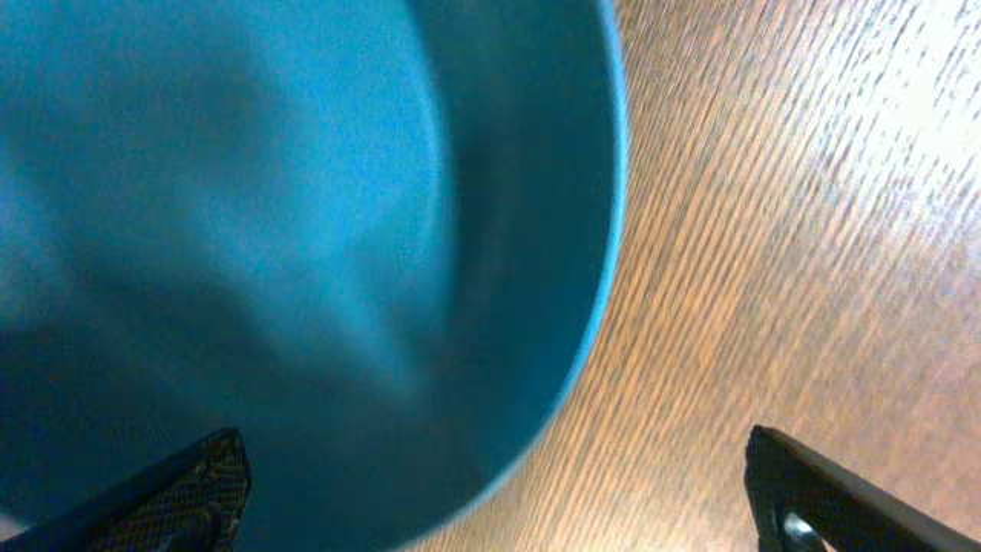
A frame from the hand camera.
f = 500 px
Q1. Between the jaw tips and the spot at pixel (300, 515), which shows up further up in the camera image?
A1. The jaw tips

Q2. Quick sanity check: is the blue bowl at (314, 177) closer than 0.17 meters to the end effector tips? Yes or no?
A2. Yes

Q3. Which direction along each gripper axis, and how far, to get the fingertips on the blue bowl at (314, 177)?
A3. 0.047 meters to the left / 0.039 meters up / 0.062 meters forward

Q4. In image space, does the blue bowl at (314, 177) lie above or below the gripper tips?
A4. Above

